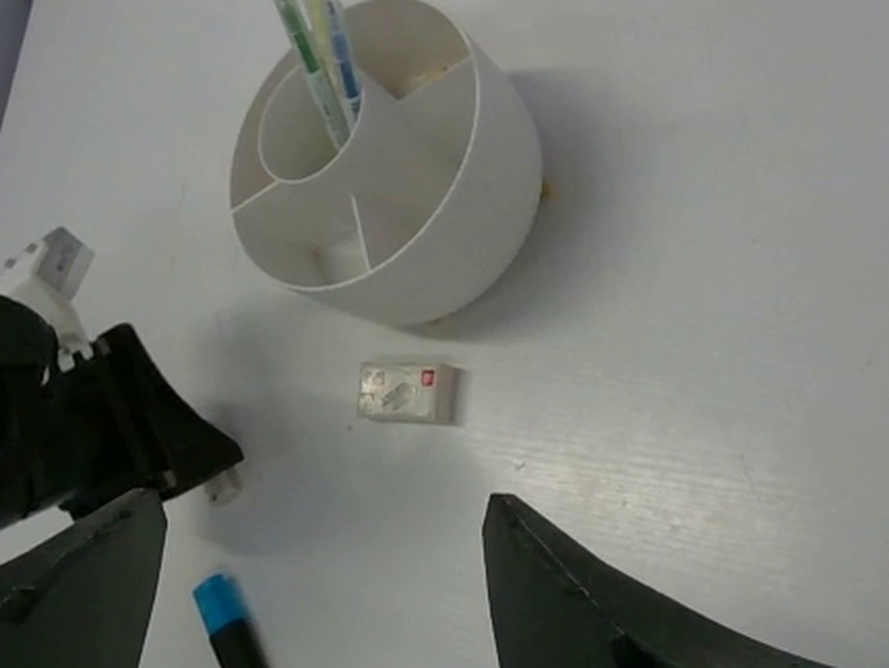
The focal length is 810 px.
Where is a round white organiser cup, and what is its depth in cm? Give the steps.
Location: (362, 214)
Opposite edges: (277, 280), (492, 65)
Size in pixels = sqrt((492 - 277)^2 + (280 - 65)^2) = 304 px
True size ≈ 14.7 cm
Distance = focal length * true size / size in pixels = 810 * 14.7 / 304 = 39.2 cm
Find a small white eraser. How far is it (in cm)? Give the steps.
Location: (400, 391)
Opposite edges: (361, 391), (454, 394)
Size in pixels = sqrt((454 - 361)^2 + (394 - 391)^2) = 93 px
True size ≈ 5.3 cm
Distance = focal length * true size / size in pixels = 810 * 5.3 / 93 = 46.2 cm
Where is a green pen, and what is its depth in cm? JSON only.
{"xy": [321, 85], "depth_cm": 37.3}
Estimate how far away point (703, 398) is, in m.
0.358
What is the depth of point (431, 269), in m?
0.371
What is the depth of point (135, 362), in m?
0.435
